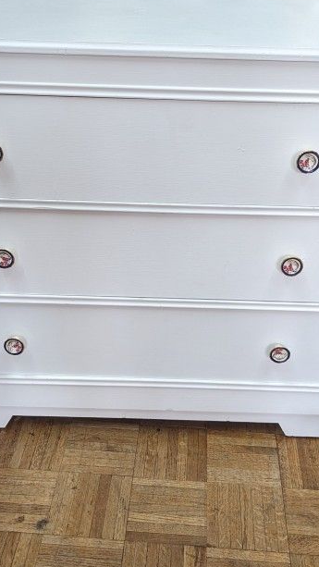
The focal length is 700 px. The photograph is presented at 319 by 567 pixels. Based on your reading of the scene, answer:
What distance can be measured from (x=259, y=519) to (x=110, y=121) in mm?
812

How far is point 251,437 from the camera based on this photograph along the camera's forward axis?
1.59 metres

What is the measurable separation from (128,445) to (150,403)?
0.35ft

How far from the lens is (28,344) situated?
148cm

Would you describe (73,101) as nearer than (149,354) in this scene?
Yes

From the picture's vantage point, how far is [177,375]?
4.95 feet

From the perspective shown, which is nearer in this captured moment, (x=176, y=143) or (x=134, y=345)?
(x=176, y=143)

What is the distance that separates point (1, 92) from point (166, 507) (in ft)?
2.78

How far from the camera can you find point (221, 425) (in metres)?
1.62

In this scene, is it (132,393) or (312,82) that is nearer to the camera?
(312,82)

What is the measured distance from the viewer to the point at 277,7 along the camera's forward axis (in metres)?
1.45

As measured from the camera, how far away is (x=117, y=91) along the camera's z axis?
1196 mm

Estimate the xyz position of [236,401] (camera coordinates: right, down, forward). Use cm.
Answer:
(17, 26, 154)

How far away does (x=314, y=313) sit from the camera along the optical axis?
142 centimetres

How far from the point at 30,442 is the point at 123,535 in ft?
1.09

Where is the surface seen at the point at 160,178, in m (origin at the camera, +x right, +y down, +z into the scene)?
(0.00, -0.19, 1.28)

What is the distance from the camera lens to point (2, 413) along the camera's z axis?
157 centimetres

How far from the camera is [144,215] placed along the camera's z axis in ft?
4.31

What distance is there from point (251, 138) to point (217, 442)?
70 centimetres

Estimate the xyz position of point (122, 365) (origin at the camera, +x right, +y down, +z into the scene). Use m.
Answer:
(-0.08, 0.17, 1.50)

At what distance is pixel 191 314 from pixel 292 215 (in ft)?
0.96
